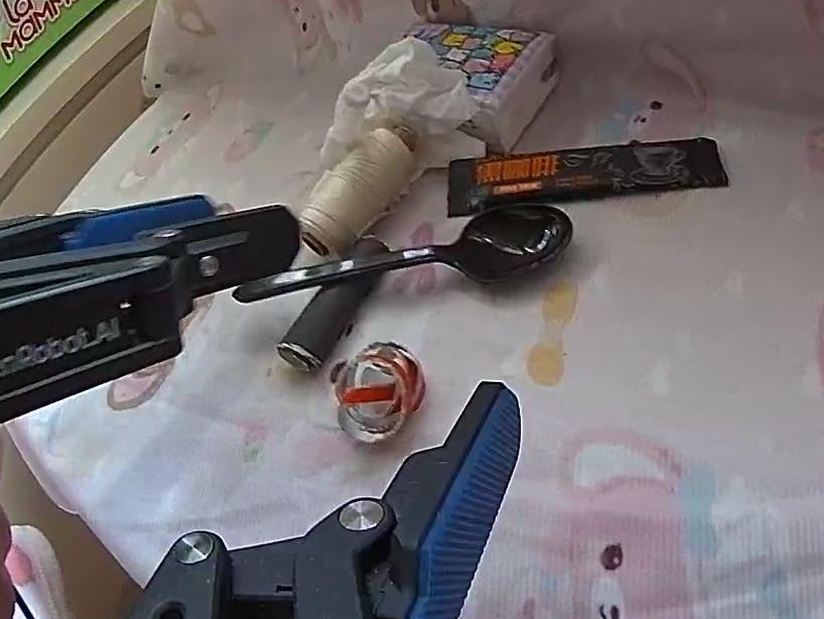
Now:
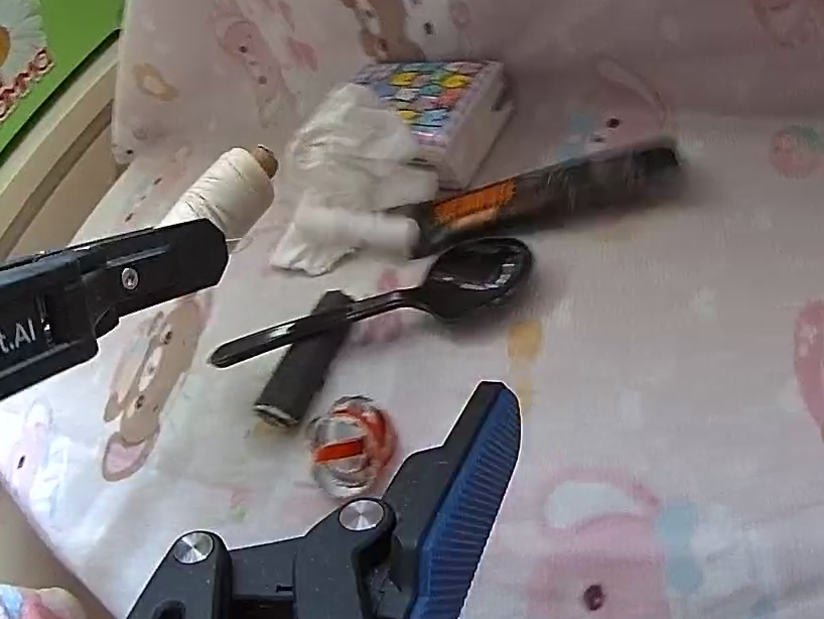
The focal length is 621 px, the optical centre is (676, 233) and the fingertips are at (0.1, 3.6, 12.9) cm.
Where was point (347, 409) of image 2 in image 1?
[376, 355]
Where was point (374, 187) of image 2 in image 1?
[421, 143]
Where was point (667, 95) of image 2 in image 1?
[711, 83]
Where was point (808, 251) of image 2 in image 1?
out of view
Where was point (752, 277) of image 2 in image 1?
[783, 265]
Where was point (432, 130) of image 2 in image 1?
[482, 93]
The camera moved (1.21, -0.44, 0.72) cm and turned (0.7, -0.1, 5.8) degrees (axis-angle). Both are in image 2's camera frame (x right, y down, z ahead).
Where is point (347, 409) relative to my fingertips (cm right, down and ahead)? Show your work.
Same point in image 1: (376, 355)
Lens distortion: too large to triangulate
Depth ≈ 15.0 cm
Right of the camera ≈ -9.1 cm
Down from the camera ≈ 4.9 cm
Offset = (right, down, depth) − fingertips = (-9.1, 4.9, 15.0) − (0.1, 3.6, 12.9) = (-9.2, 1.3, 2.1) cm
If I closed now, would that point be between the fingertips? no
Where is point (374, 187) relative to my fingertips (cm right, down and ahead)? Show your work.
Same point in image 1: (421, 143)
Lens distortion: too large to triangulate
Depth ≈ 20.4 cm
Right of the camera ≈ -10.9 cm
Down from the camera ≈ -1.7 cm
Offset = (right, down, depth) − fingertips = (-10.9, -1.7, 20.4) − (0.1, 3.6, 12.9) = (-11.0, -5.3, 7.5) cm
If I closed now, would that point be between the fingertips? no
